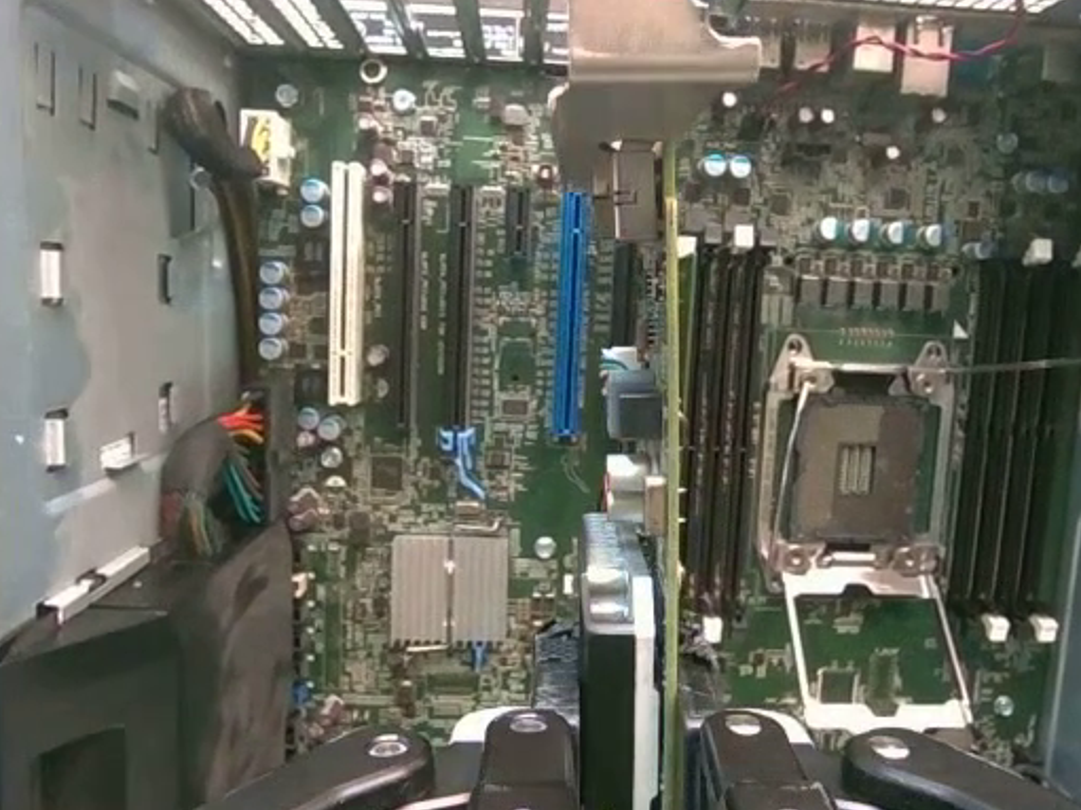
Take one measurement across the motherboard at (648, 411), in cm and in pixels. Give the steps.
Real size ≈ 30.4 cm
Opposite edges: (297, 420), (1076, 402)
Apparent size = √((1076 − 297)² + (420 − 402)²) = 779 px
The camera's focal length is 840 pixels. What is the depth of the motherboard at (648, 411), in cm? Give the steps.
Depth = focal length × real size / apparent size = 840 × 30.4 / 779 = 32.8 cm
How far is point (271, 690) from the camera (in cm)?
27.8
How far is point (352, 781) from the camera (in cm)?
9.1
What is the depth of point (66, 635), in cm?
18.5
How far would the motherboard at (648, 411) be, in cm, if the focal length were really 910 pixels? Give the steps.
Depth = focal length × real size / apparent size = 910 × 30.4 / 779 = 35.5 cm
